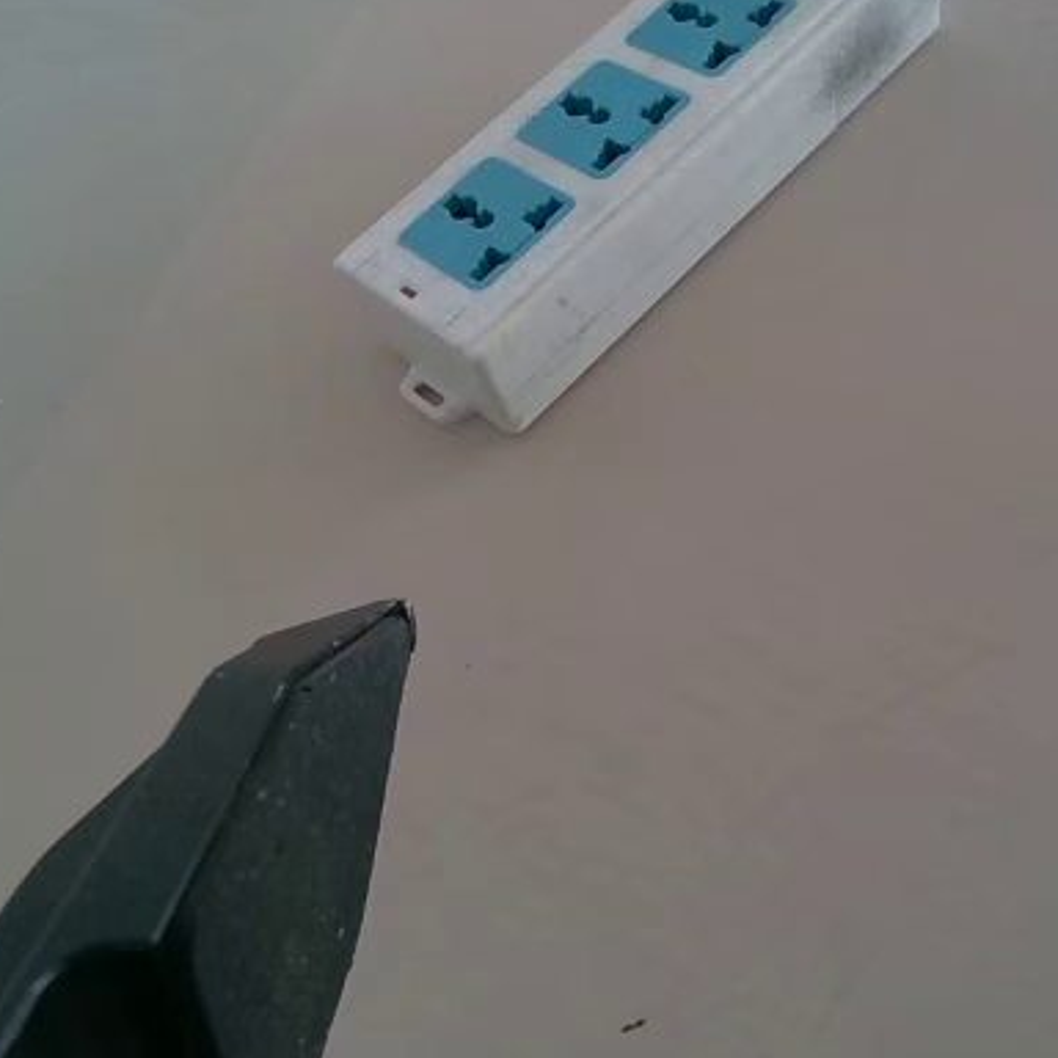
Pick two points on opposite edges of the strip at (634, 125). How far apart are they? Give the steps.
Actual size: about 5.9 cm
Edge pixels: (569, 57), (731, 227)
Size in pixels = sqrt((731 - 569)^2 + (227 - 57)^2) = 235 px
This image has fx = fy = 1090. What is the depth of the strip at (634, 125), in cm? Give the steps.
Distance from the camera = focal length * actual size / size in pixels = 1090 * 5.9 / 235 = 27.4 cm
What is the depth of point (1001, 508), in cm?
23.9
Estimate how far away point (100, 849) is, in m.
0.062
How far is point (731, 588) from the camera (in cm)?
24.5
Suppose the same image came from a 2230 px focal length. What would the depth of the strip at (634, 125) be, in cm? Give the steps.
Distance from the camera = focal length * actual size / size in pixels = 2230 * 5.9 / 235 = 56.0 cm
